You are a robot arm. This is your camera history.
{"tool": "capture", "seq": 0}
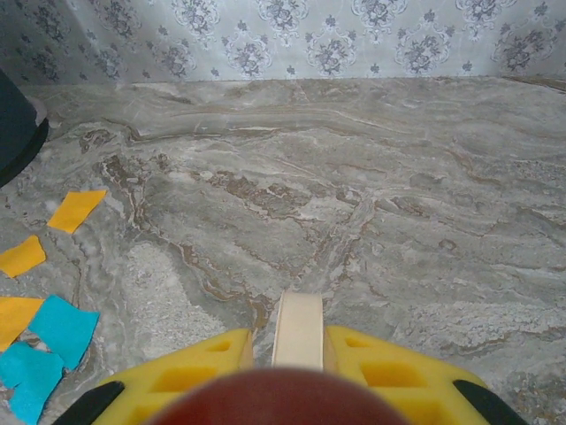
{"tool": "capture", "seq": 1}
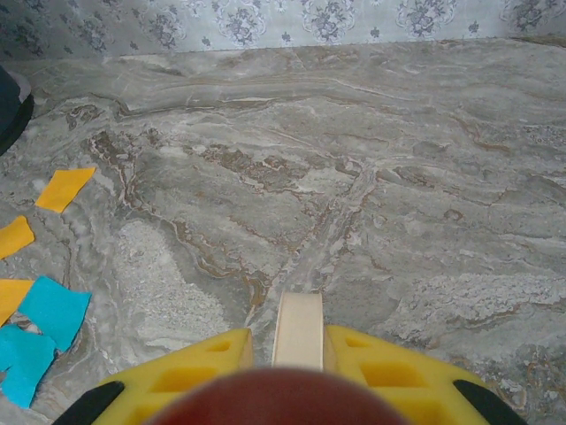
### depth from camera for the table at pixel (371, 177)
Approx. 33.0 centimetres

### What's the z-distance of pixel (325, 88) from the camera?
Approx. 41.3 centimetres

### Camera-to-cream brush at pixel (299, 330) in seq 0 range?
Approx. 9.1 centimetres

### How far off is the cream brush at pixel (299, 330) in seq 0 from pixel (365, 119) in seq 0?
Approx. 38.1 centimetres

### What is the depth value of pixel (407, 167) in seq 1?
Approx. 33.1 centimetres

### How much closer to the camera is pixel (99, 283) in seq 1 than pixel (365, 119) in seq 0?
11.9 centimetres

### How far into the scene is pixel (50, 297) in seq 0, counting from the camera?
Approx. 32.9 centimetres

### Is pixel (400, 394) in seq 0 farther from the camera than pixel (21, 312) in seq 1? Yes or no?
No

